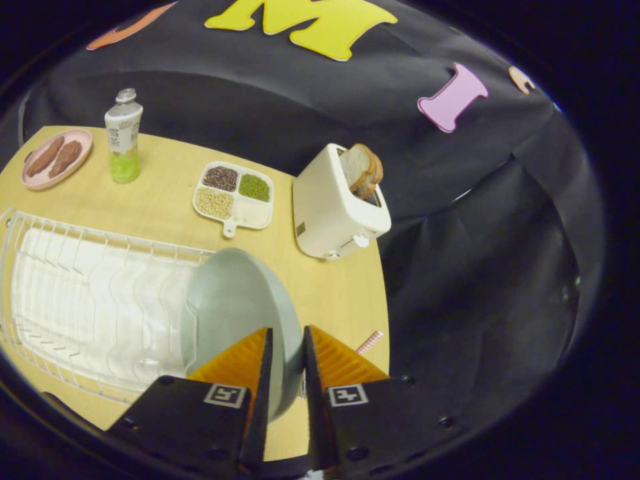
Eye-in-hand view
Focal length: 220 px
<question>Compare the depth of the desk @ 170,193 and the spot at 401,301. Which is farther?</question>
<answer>The spot at 401,301.</answer>
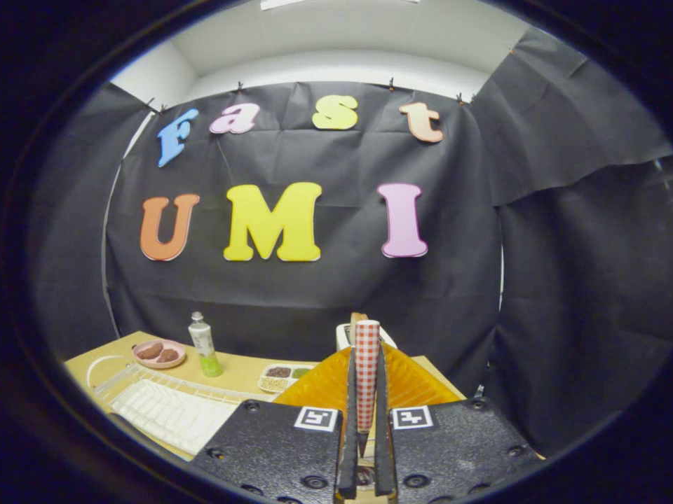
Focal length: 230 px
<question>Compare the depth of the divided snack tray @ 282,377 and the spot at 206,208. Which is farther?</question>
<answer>The spot at 206,208.</answer>
